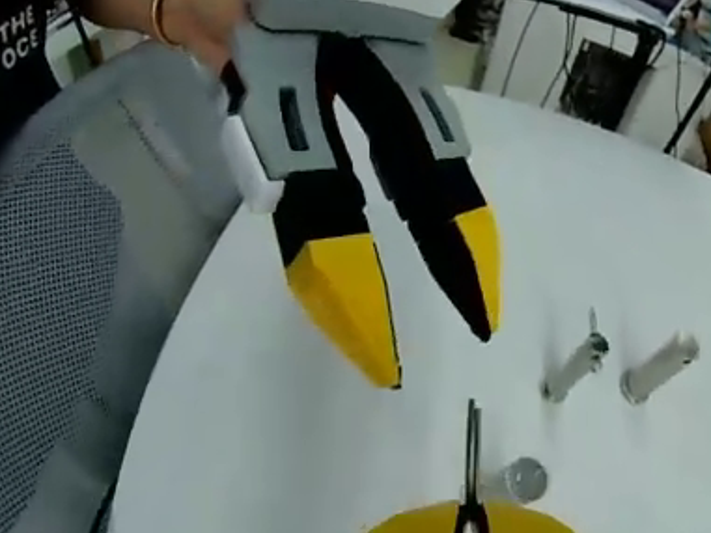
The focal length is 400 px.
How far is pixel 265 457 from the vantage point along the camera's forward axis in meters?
0.197

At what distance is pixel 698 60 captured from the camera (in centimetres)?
115.7

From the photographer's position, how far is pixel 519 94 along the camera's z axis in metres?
1.738

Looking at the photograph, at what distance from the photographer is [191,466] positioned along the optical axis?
19.3 cm

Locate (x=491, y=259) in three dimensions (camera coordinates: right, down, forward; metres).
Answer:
(0.048, -0.003, 0.135)

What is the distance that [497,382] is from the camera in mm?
223

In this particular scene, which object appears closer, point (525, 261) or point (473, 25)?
point (525, 261)

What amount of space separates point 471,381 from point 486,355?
0.022 meters

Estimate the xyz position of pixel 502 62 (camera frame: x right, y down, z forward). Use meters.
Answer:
(0.658, -1.052, 1.695)

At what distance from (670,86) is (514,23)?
2.709 feet

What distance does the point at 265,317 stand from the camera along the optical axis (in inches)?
10.12

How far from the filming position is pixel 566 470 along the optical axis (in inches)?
7.19

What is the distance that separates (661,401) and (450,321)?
167 millimetres

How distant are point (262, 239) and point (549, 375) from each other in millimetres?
230

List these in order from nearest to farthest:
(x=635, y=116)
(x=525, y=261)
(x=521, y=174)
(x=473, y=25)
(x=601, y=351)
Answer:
(x=601, y=351) < (x=525, y=261) < (x=521, y=174) < (x=635, y=116) < (x=473, y=25)

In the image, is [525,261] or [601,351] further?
[525,261]

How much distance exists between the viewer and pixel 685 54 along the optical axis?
118.3 cm

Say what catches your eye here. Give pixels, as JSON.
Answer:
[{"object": "cotter pin", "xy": [471, 451]}]
